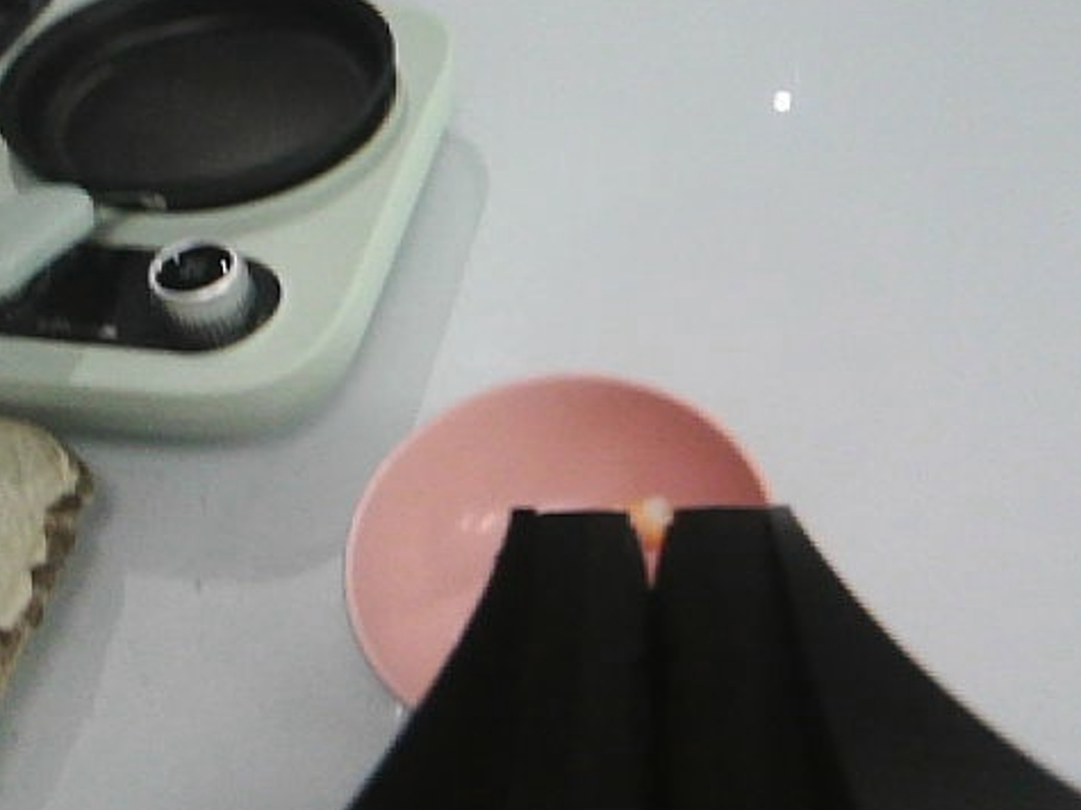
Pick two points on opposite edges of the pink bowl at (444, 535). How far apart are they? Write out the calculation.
Actual span: about 12.7 cm
Edge pixels: (349, 602), (691, 407)
Apparent span = sqrt((691 - 349)^2 + (602 - 407)^2) = 394 px
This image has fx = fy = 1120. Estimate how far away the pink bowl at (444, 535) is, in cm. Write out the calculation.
Distance from the camera = focal length * actual span / apparent span = 1120 * 12.7 / 394 = 36.1 cm
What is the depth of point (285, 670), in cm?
38.2
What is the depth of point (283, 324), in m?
0.410
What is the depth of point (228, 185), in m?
0.444
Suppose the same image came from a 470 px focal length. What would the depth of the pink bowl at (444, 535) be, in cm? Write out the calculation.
Distance from the camera = focal length * actual span / apparent span = 470 * 12.7 / 394 = 15.1 cm
